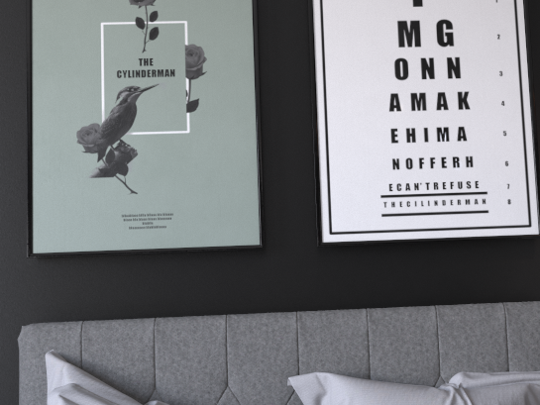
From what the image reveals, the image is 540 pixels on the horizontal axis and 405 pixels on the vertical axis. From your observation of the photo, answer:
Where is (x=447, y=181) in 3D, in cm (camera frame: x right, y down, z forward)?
(62, -7, 302)

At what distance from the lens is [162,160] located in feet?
10.0

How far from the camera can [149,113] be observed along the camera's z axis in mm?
3081

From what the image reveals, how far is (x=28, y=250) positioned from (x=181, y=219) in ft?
1.69

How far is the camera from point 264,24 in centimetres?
317

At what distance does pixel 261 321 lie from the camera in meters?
2.88

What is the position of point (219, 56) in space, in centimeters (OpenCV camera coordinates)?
(-17, -51, 310)

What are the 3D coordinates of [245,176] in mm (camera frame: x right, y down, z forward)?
(-83, -88, 3043)

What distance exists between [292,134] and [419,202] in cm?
51

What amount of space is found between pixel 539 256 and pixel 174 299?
1281 millimetres

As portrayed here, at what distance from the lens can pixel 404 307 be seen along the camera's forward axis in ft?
9.49

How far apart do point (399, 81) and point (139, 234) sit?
104cm

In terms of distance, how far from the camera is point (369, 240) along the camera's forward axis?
3.00 metres

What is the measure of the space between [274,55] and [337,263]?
77cm

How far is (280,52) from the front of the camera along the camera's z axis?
3.15 m

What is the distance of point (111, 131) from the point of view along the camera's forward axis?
308cm

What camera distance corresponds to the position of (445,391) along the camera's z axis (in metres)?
2.67

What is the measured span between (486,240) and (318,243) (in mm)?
580
